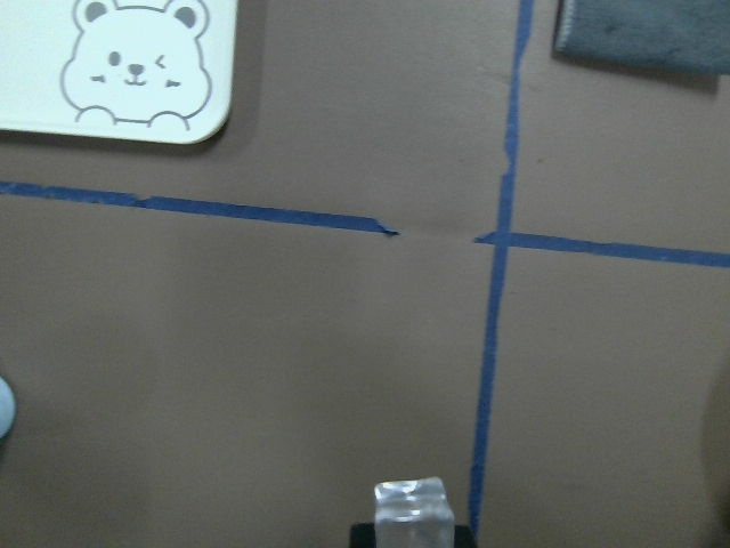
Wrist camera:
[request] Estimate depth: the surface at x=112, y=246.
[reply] By my estimate, the surface at x=112, y=246 is 0.389m from the camera.
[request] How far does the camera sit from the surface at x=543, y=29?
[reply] The surface at x=543, y=29 lies at roughly 0.370m from the camera.
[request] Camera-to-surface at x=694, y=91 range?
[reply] From the lens, the surface at x=694, y=91 is about 0.365m away.
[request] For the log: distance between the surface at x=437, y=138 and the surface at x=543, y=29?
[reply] The vector from the surface at x=437, y=138 to the surface at x=543, y=29 has a length of 0.106m.
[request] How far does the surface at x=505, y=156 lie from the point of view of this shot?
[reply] Measured from the camera, the surface at x=505, y=156 is 0.373m away.
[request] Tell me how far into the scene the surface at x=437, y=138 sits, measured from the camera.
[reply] The camera is separated from the surface at x=437, y=138 by 0.375m.
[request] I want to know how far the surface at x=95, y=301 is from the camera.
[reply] Along the camera's viewing axis, the surface at x=95, y=301 is 0.391m out.
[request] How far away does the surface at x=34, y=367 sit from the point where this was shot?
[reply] The surface at x=34, y=367 appears at a camera distance of 0.394m.
